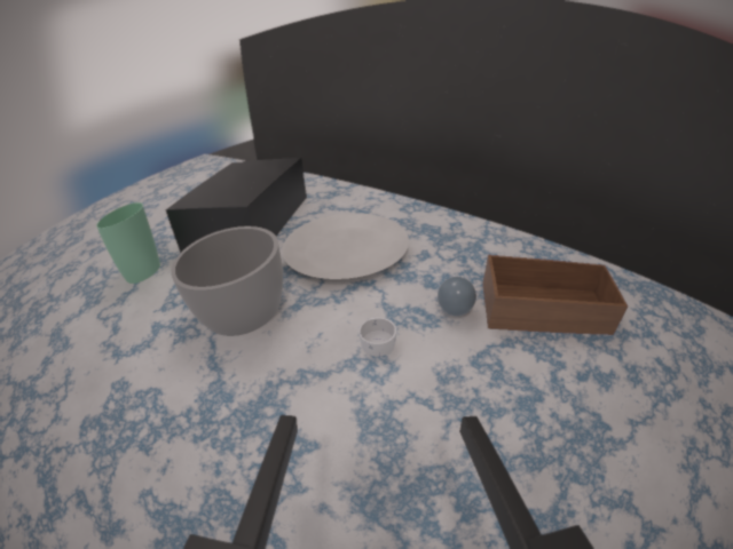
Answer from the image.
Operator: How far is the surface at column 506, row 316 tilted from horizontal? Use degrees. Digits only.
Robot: 90
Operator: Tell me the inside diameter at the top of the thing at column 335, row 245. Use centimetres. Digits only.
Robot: 16
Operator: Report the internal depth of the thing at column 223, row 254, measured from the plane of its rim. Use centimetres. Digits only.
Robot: 7
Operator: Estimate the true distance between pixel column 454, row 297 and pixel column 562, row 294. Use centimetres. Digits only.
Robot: 15
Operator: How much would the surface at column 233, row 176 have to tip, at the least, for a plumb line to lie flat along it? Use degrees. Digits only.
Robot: 90
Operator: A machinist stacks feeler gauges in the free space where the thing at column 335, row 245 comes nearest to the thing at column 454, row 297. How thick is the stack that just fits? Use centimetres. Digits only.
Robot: 7
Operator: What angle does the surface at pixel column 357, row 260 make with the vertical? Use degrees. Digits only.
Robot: 90
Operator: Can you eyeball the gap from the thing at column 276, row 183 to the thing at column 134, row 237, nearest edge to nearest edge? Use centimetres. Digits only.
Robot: 3
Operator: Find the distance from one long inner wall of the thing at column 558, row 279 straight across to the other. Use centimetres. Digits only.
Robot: 7
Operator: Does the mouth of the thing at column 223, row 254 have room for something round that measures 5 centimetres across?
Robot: Yes.
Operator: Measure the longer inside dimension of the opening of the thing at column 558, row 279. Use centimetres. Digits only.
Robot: 14
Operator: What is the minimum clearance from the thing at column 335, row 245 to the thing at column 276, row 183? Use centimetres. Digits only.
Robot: 3
